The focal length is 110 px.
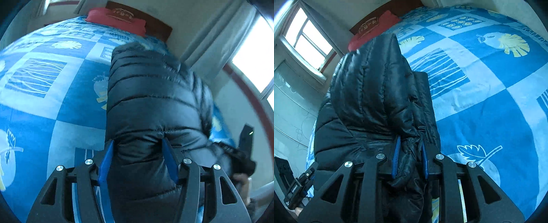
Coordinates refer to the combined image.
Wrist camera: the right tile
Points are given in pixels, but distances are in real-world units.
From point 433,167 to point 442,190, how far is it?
0.83 inches

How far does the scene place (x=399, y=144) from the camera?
103mm

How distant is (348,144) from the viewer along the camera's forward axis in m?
0.134

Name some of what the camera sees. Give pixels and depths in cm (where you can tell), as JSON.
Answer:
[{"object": "black quilted puffer jacket", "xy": [377, 89], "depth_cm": 12.3}, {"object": "bright window", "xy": [306, 39]}, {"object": "blue-and-white patchwork cover", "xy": [488, 86], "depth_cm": 11.9}, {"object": "red pillow", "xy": [377, 29], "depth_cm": 91.8}]

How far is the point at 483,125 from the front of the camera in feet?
0.336

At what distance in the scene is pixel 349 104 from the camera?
13.6cm

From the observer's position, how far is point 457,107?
0.133 metres

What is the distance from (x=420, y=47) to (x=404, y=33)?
28.4 cm

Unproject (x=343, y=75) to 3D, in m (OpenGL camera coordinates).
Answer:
(-0.112, 0.061, -0.145)

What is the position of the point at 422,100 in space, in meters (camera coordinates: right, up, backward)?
(0.015, 0.015, -0.140)

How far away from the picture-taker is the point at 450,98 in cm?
14.4

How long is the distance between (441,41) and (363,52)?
20.3 cm

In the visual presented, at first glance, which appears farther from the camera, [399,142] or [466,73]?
[466,73]

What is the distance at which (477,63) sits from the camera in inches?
5.67

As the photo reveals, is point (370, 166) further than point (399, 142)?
No

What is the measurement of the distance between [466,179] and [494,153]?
57mm

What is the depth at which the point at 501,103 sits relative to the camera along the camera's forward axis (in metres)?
0.099

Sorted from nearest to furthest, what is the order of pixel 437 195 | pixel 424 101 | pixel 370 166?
pixel 370 166 → pixel 437 195 → pixel 424 101
